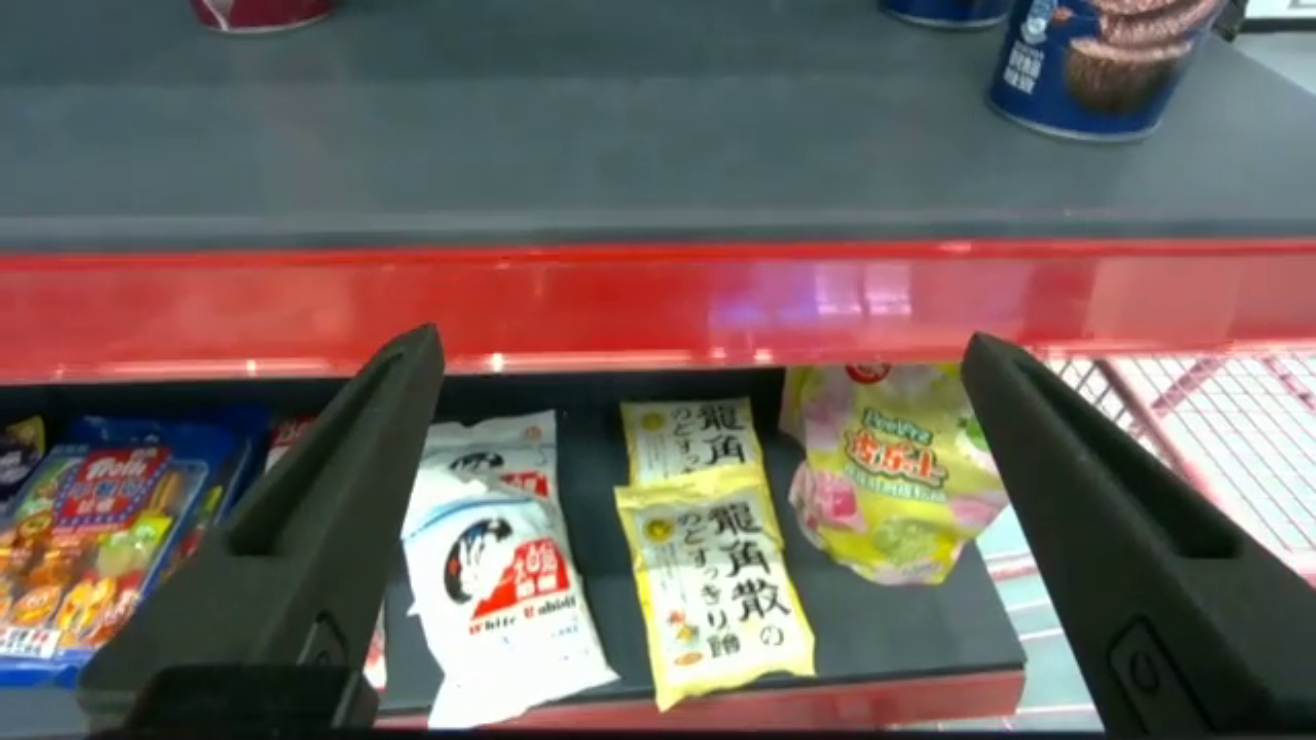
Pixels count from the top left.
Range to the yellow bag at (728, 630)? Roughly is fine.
The depth is 18 in.
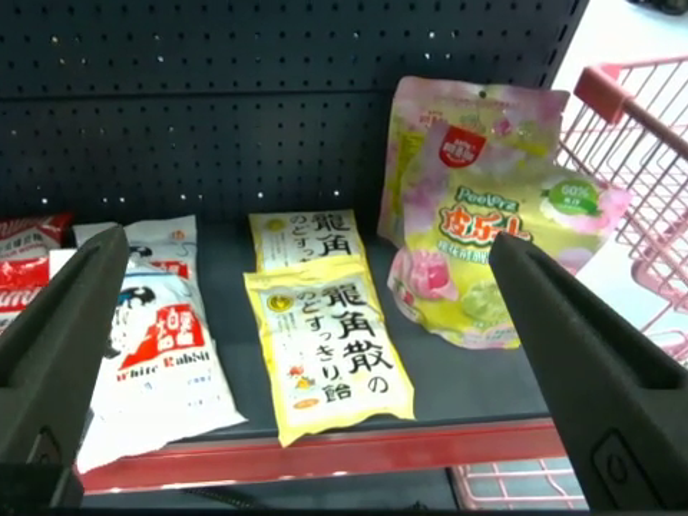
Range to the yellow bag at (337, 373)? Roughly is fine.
The depth is 15 in.
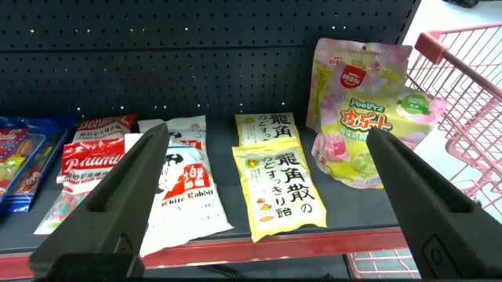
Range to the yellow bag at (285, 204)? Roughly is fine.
The depth is 14 in.
